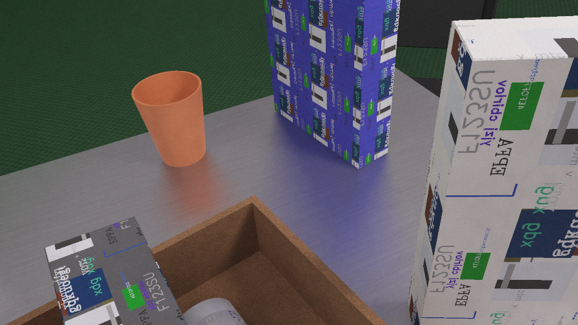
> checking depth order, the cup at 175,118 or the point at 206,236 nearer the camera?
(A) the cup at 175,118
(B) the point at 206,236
(B)
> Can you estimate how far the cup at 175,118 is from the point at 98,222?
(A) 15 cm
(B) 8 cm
(A)
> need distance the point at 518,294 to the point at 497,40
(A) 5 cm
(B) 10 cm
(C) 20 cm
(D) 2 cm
(C)
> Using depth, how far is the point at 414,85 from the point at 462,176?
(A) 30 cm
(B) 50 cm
(B)
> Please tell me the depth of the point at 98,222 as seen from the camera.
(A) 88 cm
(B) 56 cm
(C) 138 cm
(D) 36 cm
(B)
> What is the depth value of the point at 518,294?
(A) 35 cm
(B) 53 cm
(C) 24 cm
(A)
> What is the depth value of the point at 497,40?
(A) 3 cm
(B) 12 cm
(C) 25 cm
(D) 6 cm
(C)
